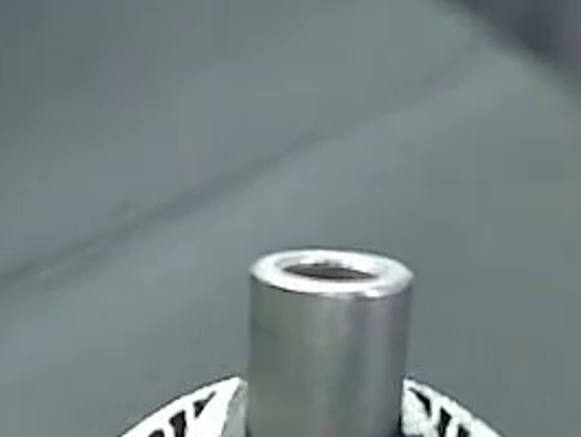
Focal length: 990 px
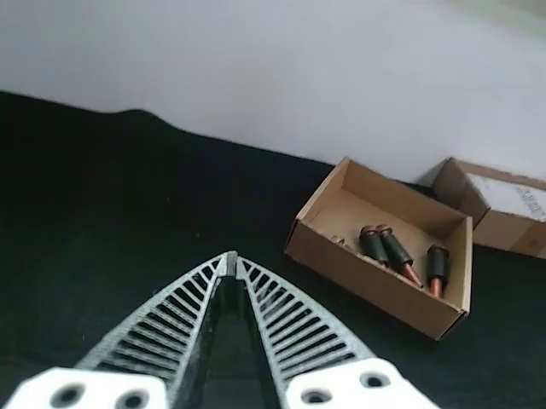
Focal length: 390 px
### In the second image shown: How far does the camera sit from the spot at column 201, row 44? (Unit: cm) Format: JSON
{"value_cm": 40.2}

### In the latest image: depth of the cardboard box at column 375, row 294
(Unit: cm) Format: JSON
{"value_cm": 33.6}

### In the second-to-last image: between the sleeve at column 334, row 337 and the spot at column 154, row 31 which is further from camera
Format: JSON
{"value": "spot at column 154, row 31"}

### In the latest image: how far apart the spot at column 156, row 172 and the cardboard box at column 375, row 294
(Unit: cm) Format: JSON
{"value_cm": 23.8}

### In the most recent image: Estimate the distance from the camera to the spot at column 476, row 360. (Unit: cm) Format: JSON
{"value_cm": 32.1}

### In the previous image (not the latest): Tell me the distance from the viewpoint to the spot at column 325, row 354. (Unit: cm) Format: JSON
{"value_cm": 11.7}

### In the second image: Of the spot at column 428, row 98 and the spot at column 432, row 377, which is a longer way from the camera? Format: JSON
{"value": "spot at column 428, row 98"}

